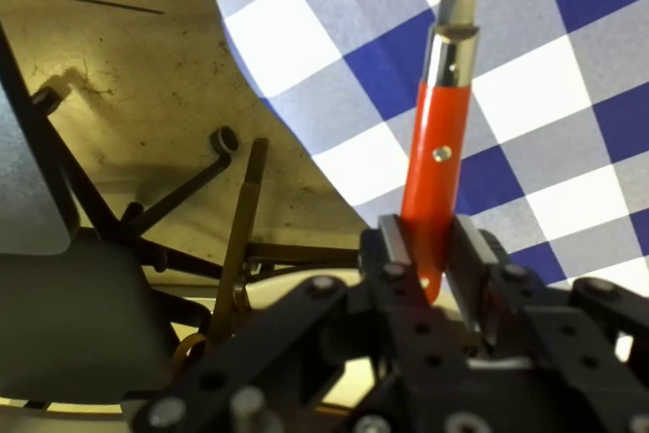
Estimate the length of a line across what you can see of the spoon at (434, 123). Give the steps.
Physical span: about 1.4 cm
Edges: (415, 121), (465, 128)
Span in the image = sqrt((465 - 415)^2 + (128 - 121)^2) = 50 px
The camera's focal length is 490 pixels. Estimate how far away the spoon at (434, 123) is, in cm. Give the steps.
Depth = focal length * physical span / span in the image = 490 * 1.4 / 50 = 13.7 cm
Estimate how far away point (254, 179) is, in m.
1.159
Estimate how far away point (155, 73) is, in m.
1.159
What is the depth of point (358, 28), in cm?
21.9
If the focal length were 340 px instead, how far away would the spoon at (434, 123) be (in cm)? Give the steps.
Depth = focal length * physical span / span in the image = 340 * 1.4 / 50 = 9.5 cm
